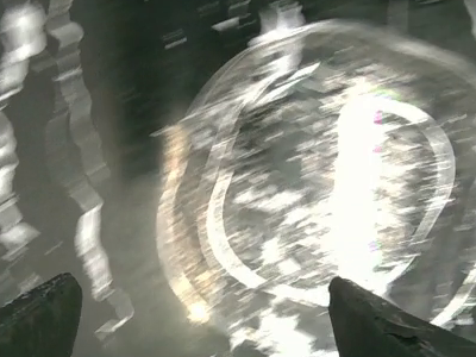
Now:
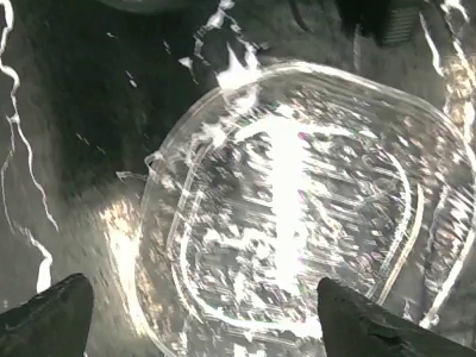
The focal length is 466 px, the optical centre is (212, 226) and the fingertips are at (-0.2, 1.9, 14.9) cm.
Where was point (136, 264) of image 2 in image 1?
[168, 222]
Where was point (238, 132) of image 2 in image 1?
[274, 93]
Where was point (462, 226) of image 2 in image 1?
out of view
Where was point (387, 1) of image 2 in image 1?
out of view
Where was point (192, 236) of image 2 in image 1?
[223, 197]
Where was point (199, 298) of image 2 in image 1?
[228, 259]
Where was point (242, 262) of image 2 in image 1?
[273, 226]
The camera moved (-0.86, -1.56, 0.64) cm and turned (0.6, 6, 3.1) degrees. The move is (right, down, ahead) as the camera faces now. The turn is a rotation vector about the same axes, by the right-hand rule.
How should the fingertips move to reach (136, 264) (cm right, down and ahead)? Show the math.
Same point in image 1: (168, 222)
Lens distortion: small
Without the rotation = (168, 222) rotated by (-0.6, -6, -3.1) degrees = (118, 231)
Disparity in y = 231 - 264 = -33 px
Pixels from centre = 231 - 226 = 5 px
Depth = (focal length * move down - pixels from centre * move ahead) / disparity = (466 * (-1.56) - 5 * 0.64) / (-33) = (-726.96 - 3.2) / (-33) = -730.16 / (-33) = 22.1 cm
Right of the camera = (x - centre x) * depth / focal length = (136 - 212) * 22.1 / 466 = -3.6 cm
Down from the camera = (y - centre y) * depth / focal length = (264 - 226) * 22.1 / 466 = 1.8 cm
Offset = (right, down, depth) - fingertips = (-3.6, 1.8, 22.1) - (-0.2, 1.9, 14.9) = (-3.4, -0.1, 7.2) cm
If I closed now, would that point be between the fingertips? no
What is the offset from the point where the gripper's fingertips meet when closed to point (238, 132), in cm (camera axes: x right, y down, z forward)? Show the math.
Same point in image 1: (274, 93)
Lens distortion: small
Without the rotation = (274, 93) rotated by (-0.6, -6, -3.1) degrees = (218, 97)
Disparity in y = 97 - 132 = -35 px
Pixels from centre = 97 - 226 = -129 px
Depth = (focal length * move down - pixels from centre * move ahead) / disparity = (466 * (-1.56) - (-129) * 0.64) / (-35) = (-726.96 - (-82.56)) / (-35) = -644.4 / (-35) = 18.4 cm
Right of the camera = (x - centre x) * depth / focal length = (238 - 212) * 18.4 / 466 = 1.0 cm
Down from the camera = (y - centre y) * depth / focal length = (132 - 226) * 18.4 / 466 = -3.7 cm
Offset = (right, down, depth) - fingertips = (1.0, -3.7, 18.4) - (-0.2, 1.9, 14.9) = (1.2, -5.6, 3.5) cm
If I closed now, would that point be between the fingertips? no
